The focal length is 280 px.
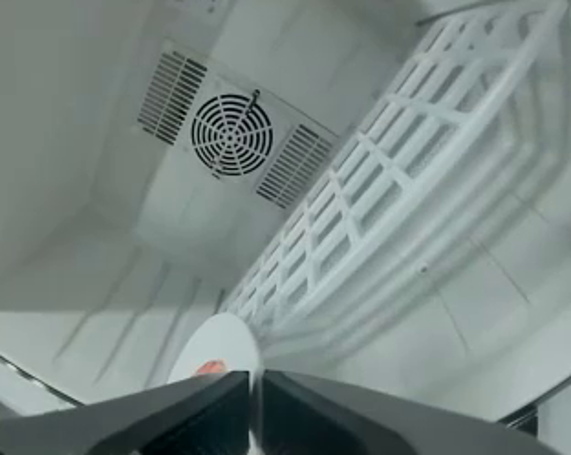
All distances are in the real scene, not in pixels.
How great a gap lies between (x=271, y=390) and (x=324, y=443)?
0.032 metres

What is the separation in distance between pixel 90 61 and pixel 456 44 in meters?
0.264

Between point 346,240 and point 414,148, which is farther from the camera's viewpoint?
point 346,240

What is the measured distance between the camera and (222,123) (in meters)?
0.249

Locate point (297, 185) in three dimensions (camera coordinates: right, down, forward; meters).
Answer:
(0.013, -0.045, 0.292)

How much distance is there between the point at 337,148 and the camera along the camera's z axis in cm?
27.1

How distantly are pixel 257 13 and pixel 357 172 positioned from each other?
6.67 inches

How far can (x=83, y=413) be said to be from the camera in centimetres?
5.4

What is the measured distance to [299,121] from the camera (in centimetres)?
25.7

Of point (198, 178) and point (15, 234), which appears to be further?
point (198, 178)

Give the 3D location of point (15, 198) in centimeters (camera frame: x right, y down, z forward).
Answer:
(-22.0, -2.6, 16.7)

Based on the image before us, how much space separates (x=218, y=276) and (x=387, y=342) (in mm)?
215

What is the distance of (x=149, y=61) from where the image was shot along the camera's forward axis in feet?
0.737

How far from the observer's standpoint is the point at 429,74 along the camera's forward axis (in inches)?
5.76

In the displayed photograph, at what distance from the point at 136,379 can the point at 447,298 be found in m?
0.299

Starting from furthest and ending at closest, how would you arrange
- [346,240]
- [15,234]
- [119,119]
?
[119,119]
[15,234]
[346,240]

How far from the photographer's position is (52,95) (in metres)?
0.158

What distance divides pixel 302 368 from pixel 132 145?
0.329m

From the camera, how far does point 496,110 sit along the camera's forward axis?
92 millimetres

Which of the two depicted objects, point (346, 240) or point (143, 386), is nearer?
point (346, 240)

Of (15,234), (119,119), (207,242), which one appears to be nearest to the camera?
(15,234)

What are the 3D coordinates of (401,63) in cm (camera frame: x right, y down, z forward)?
(10.7, -14.9, 22.5)

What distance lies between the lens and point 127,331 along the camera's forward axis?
0.746 feet
